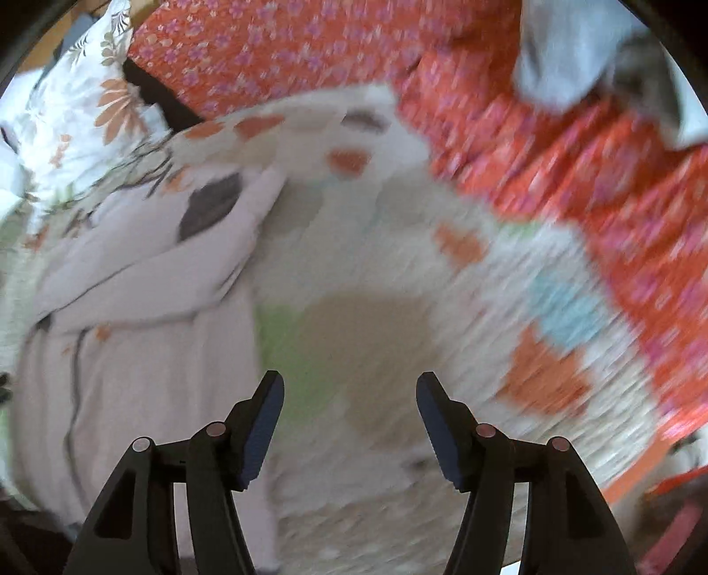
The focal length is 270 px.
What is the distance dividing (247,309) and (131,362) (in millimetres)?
124

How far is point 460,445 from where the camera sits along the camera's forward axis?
0.07 metres

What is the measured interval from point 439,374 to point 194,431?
0.18 metres

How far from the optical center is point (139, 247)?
0.23 meters

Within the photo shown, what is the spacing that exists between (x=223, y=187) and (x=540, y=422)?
1.239ft

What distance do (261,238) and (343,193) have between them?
0.10 m

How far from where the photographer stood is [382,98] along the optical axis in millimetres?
400

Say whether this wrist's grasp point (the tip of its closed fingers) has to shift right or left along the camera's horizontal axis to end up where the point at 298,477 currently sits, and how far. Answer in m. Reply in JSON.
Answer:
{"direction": "left", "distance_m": 0.035}

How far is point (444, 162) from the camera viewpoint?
0.958 ft

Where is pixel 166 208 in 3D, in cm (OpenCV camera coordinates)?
(-21.6, -11.3, 25.4)

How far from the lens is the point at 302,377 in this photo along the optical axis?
18.9cm

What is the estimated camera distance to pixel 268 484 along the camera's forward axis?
150 millimetres

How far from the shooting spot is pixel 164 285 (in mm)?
206

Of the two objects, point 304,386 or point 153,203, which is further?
point 153,203

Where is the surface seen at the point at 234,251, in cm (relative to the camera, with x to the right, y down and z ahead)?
(-10.5, -4.9, 23.0)

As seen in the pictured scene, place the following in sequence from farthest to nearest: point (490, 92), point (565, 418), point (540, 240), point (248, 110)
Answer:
point (248, 110) > point (490, 92) > point (540, 240) > point (565, 418)

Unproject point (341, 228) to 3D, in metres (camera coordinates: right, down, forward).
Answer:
(-0.008, -0.072, 0.256)

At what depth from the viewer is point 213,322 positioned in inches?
8.12

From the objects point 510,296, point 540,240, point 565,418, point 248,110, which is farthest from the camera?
point 248,110

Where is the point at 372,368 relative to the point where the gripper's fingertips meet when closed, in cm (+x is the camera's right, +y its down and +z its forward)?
(1.5, 0.9, 6.2)

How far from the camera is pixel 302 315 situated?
213 mm

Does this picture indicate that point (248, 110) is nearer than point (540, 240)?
No

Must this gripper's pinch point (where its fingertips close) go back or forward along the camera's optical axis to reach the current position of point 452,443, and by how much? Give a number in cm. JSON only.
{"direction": "back", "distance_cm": 5.8}

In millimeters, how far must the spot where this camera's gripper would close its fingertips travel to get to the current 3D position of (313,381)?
66

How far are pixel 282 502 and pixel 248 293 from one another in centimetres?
16.8

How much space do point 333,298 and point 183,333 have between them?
0.429ft

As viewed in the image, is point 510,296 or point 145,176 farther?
point 145,176
